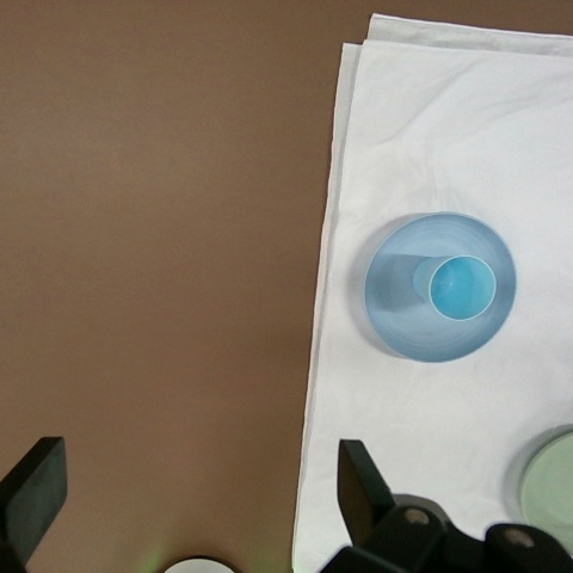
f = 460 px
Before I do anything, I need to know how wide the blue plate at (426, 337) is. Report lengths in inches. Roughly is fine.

about 8 in

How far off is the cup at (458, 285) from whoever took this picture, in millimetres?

about 578 mm

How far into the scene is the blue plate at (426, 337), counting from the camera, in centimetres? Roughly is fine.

about 62 cm

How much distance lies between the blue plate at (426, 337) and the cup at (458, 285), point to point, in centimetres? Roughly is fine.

about 8 cm

